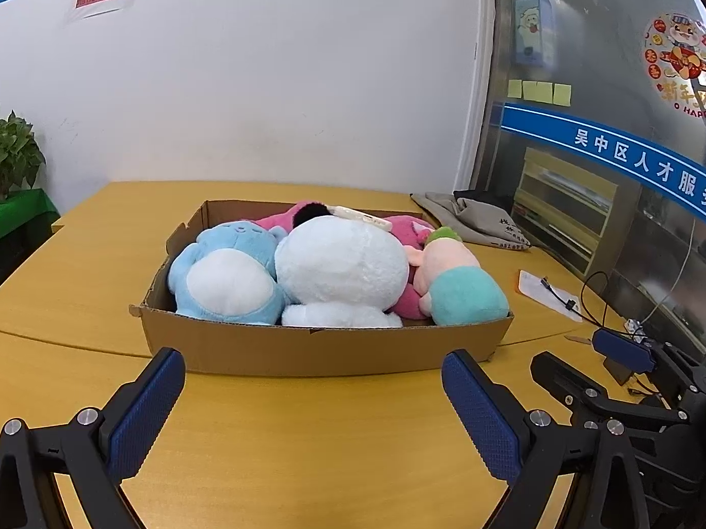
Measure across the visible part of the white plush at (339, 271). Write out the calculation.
Actual span ≈ 15.4 cm
Opposite edges: (276, 271), (408, 271)
Span in the image = 408 − 276 = 132 px
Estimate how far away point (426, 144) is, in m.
1.042
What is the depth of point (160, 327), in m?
0.283
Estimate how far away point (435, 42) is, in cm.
85.1
